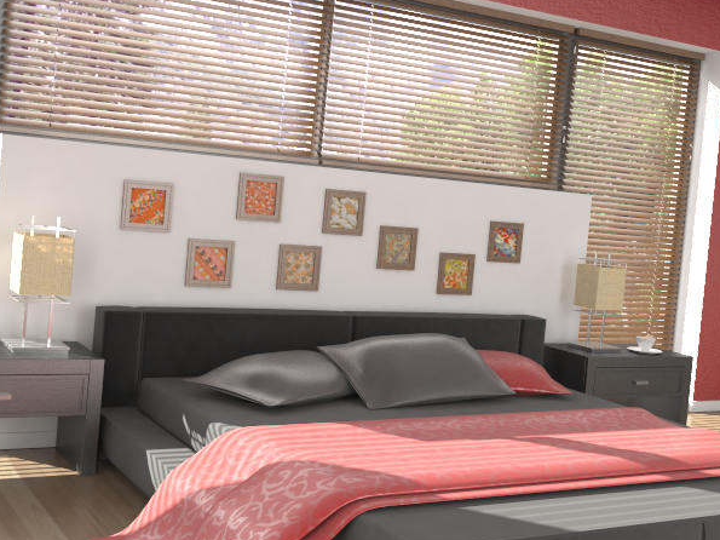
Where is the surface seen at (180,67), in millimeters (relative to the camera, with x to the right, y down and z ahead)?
(-774, -882, 4719)

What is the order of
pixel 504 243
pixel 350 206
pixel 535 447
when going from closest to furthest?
pixel 535 447, pixel 350 206, pixel 504 243

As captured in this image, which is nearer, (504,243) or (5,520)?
(5,520)

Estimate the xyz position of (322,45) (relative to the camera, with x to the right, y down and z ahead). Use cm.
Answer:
(-18, -106, 507)

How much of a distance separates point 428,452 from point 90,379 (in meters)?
1.40

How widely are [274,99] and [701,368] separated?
300 cm

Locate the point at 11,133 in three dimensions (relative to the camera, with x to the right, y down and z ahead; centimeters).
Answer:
(-140, -55, 446)

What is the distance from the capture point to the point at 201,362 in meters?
4.42

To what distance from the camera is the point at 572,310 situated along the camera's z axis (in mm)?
5389

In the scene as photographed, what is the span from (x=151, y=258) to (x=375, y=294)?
1.06 m

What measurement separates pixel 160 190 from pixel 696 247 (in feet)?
10.8

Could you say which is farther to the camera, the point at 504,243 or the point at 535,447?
the point at 504,243

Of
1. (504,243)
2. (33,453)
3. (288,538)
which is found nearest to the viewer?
(288,538)

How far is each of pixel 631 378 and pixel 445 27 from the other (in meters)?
1.97

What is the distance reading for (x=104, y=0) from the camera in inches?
181

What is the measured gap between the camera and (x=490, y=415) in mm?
3846

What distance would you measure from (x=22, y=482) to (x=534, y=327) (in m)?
2.46

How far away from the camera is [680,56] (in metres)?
6.12

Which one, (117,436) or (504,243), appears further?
(504,243)

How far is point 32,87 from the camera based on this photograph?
445cm

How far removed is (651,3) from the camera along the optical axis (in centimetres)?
571

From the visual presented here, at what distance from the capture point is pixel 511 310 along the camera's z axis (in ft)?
17.6

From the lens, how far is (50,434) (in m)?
4.34
